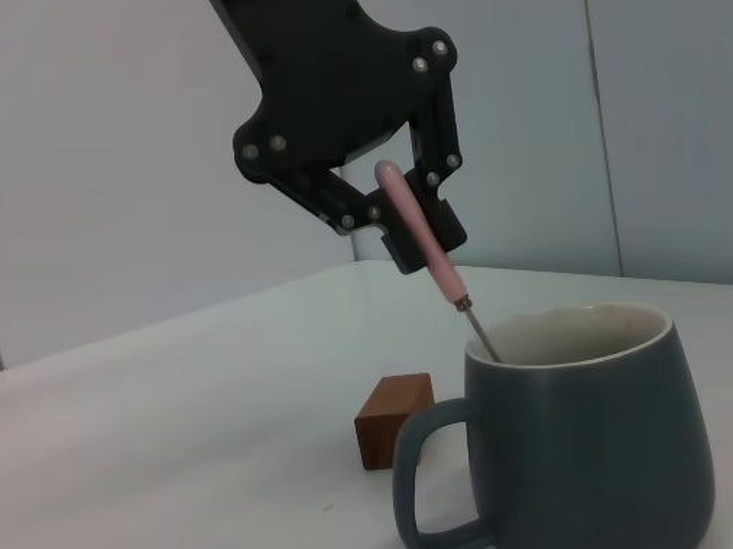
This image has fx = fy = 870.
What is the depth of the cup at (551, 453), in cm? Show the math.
Real span ≈ 12.2 cm
Endpoints: (394, 470), (707, 437)
Apparent span = sqrt((707 - 394)^2 + (470 - 437)^2) = 315 px
Distance from the camera = focal length * real span / apparent span = 870 * 12.2 / 315 = 33.7 cm
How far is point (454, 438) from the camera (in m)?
0.499
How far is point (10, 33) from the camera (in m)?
0.826
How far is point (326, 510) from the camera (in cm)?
43.8
